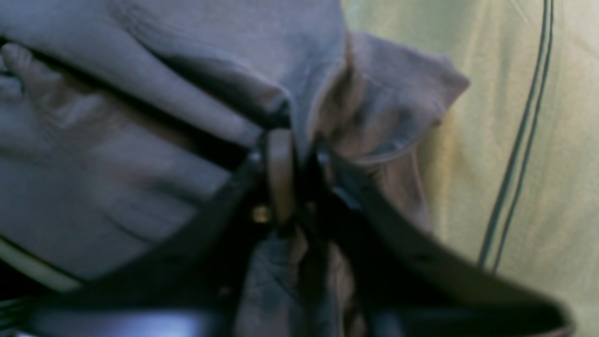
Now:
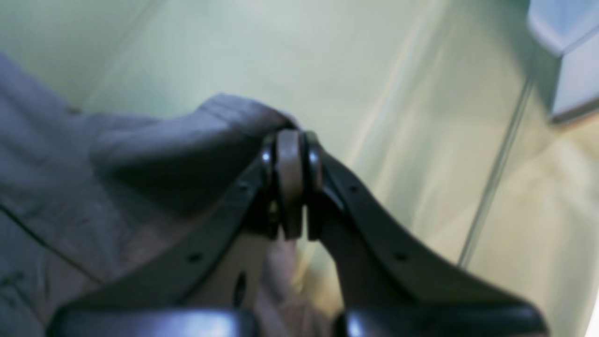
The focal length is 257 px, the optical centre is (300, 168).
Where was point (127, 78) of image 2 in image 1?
out of view
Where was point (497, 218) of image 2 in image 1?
out of view
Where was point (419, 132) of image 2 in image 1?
out of view
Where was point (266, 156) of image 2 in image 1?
on the gripper
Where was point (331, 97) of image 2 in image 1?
out of view
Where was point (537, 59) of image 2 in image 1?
out of view
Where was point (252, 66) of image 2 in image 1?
out of view
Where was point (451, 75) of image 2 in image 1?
out of view
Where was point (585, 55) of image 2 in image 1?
out of view
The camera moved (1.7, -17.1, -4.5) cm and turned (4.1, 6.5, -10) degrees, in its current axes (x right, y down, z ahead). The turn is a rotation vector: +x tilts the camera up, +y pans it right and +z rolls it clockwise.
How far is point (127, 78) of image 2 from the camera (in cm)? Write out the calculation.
In image 1: out of view, so can't triangulate
Depth ~ 23.3 cm
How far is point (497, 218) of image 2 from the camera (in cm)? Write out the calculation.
In image 1: out of view, so can't triangulate
Depth ~ 26.3 cm
